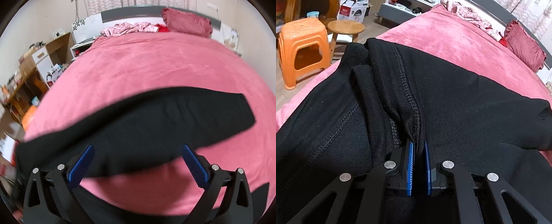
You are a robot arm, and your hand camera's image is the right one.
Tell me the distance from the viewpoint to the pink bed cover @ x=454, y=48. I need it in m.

0.328 meters

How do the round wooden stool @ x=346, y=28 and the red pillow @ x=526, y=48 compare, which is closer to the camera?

The round wooden stool

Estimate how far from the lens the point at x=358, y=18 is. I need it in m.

1.062 meters

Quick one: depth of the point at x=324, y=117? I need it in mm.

111 millimeters

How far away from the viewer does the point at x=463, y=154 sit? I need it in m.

0.133 meters

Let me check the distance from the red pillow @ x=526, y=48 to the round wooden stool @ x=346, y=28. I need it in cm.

189.1 centimeters

